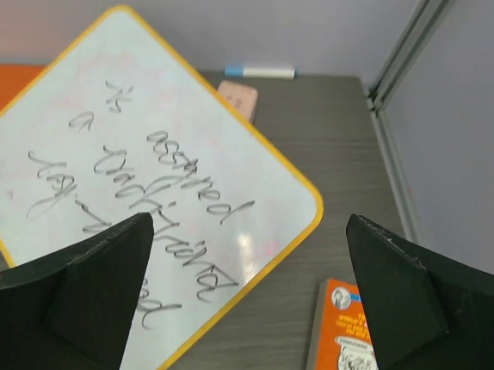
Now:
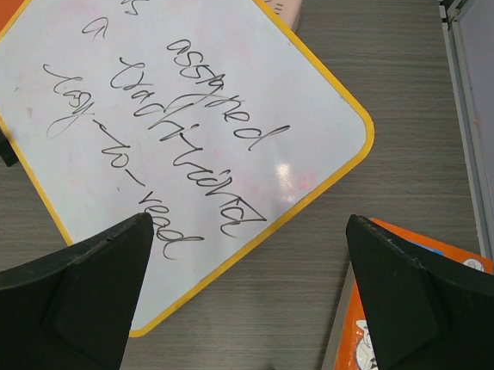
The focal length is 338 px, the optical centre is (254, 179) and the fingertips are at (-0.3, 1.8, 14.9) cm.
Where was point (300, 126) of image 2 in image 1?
[264, 201]
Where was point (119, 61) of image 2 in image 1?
[102, 149]
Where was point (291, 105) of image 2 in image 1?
[254, 184]
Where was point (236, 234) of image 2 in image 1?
[211, 299]
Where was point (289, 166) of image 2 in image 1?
[255, 236]
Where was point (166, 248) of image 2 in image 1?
[145, 318]
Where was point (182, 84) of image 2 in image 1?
[161, 168]
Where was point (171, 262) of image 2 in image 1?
[150, 331]
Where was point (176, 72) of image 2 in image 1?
[155, 158]
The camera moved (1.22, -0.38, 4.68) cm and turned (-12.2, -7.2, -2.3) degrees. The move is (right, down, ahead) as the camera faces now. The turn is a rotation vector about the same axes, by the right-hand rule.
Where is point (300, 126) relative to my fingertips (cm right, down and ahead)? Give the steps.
Same point in image 1: (264, 201)
Lens distortion: small
Without the rotation = (264, 201) rotated by (12.2, 7.2, 2.3) degrees = (308, 130)
Shift in x = 308 − 300 = 8 px, too small to triangulate
Depth by eye ≈ 25.3 cm
Right of the camera = (x − centre x) × depth ÷ focal length = (300 − 254) × 25.3 ÷ 338 = 3.4 cm
Down from the camera = (y − centre y) × depth ÷ focal length = (126 − 179) × 25.3 ÷ 338 = -4.0 cm
Offset = (right, down, depth) − fingertips = (3.4, -4.0, 25.3) − (-0.3, 1.8, 14.9) = (3.7, -5.8, 10.4) cm
Between the fingers? no
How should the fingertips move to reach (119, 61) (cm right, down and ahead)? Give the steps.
Same point in image 1: (102, 149)
Lens distortion: small
Without the rotation = (102, 149) rotated by (12.2, 7.2, 2.3) degrees = (148, 72)
Shift in x = 148 − 119 = 29 px
Pixels from centre = 148 − 254 = -106 px
Depth = (focal length × move right − pixels from centre × move ahead) ÷ shift = (338 × 1.22 − (-106) × 4.68) ÷ 29 = (412.36 − (-496.08)) ÷ 29 = 908.44 ÷ 29 = 31.3 cm
Right of the camera = (x − centre x) × depth ÷ focal length = (119 − 254) × 31.3 ÷ 338 = -12.5 cm
Down from the camera = (y − centre y) × depth ÷ focal length = (61 − 179) × 31.3 ÷ 338 = -10.9 cm
Offset = (right, down, depth) − fingertips = (-12.5, -10.9, 31.3) − (-0.3, 1.8, 14.9) = (-12.2, -12.7, 16.4) cm
Between the fingers? no
